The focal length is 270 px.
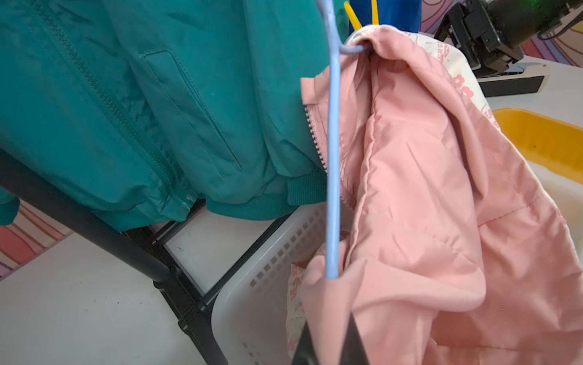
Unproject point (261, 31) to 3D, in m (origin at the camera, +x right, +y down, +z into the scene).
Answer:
(-0.019, -0.096, 0.183)

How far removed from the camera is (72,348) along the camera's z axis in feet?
1.413

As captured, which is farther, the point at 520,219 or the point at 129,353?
the point at 129,353

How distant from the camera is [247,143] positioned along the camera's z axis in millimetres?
254

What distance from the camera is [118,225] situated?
0.339 metres

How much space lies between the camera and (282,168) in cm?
24.5

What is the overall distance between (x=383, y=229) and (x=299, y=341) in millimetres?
62

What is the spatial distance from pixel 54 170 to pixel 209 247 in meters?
0.238

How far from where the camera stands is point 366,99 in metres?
0.167

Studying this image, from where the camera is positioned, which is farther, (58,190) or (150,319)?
(150,319)

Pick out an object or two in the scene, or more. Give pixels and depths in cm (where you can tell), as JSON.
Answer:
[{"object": "light-blue hanger", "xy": [332, 185]}, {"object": "yellow clothespin", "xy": [375, 15]}, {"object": "pink jacket", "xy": [438, 227], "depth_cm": 13.5}]

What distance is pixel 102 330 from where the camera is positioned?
1.422 feet

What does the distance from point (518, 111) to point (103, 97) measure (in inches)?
20.67

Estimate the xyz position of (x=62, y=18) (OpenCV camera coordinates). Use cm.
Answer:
(-16.4, -11.2, 21.4)

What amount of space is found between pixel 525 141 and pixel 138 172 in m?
0.539

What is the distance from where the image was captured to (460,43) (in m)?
0.291

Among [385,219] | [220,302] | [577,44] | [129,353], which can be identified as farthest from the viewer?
[577,44]

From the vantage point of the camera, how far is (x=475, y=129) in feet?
0.540
